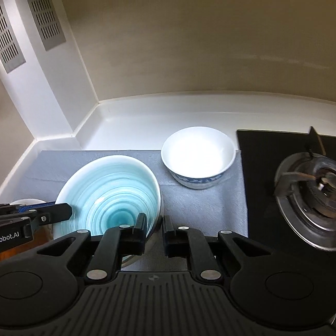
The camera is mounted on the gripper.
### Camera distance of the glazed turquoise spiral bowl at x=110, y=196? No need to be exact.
7 inches

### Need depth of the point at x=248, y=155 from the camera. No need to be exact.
14 inches

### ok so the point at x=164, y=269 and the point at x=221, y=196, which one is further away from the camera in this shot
the point at x=221, y=196

